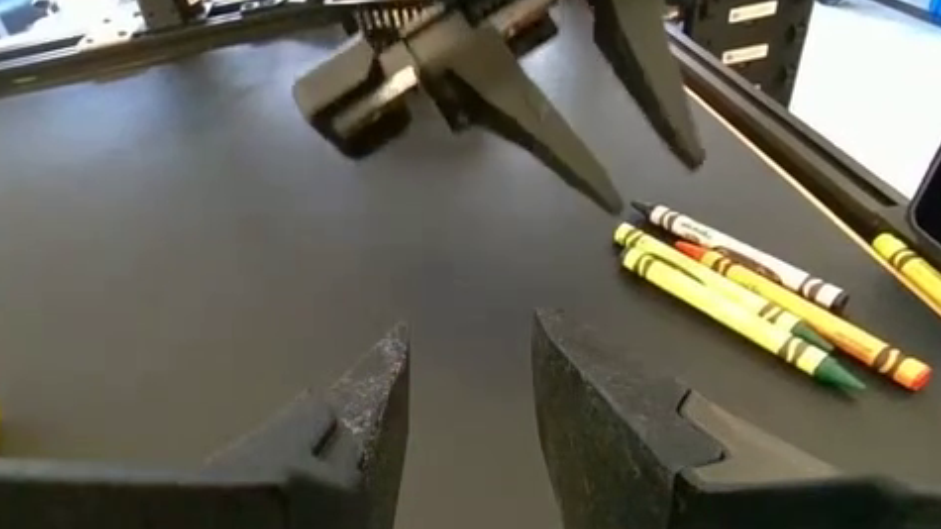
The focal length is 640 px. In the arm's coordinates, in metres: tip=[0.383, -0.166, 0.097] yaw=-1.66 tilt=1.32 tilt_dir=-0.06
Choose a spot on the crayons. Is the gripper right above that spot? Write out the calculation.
Crayons: pixel (743, 276)
Spot straight below the gripper: below the image
Gap right in the image ≈ 0.109 m
Gap up in the image ≈ 0.105 m
Image right, in the arm's axes = (cos(yaw), sin(yaw)) = (cos(-1.66), sin(-1.66)) = (-0.089, -0.996)
Image up, in the arm's axes = (-sin(yaw), cos(yaw)) = (0.996, -0.089)
Move = gap right * image right + gap up * image up = 0.109 * (-0.089, -0.996) + 0.105 * (0.996, -0.089) = (0.095, -0.118) m
New position = tip + move = (0.383, -0.166) + (0.095, -0.118) = (0.478, -0.284) m
Length of the move = sqrt(0.095^2 + (-0.118)^2) = 0.151 m
Lined up (within 0.02 m)? 0.151 >= 0.02, so no
